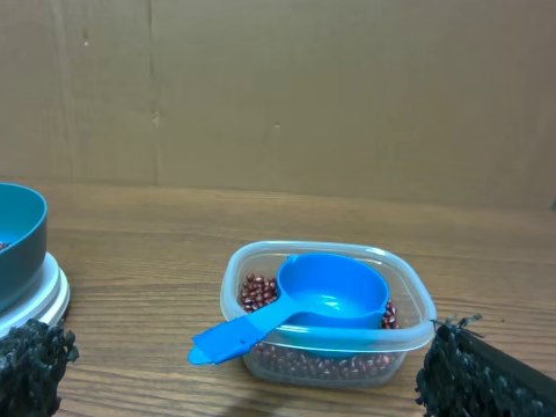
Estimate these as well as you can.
From the lens, the tub at (328, 368) is about 27.6 cm away.
The camera is separated from the point at (78, 312) by 34.1 cm.
Between the point at (436, 360) and the point at (411, 50), the one closer to the camera is the point at (436, 360).
Between the tub at (328, 368) and the point at (411, 50), the distance is 45.5 cm.
Relative to the camera, the point at (22, 67) sits at a depth of 53.6 cm.
Of the point at (78, 287) and the point at (277, 222), the more remote from the camera is the point at (277, 222).
The point at (78, 312) and the point at (436, 360) are 34.1 cm apart.
In camera coordinates, the point at (250, 43) has a depth of 53.1 cm.
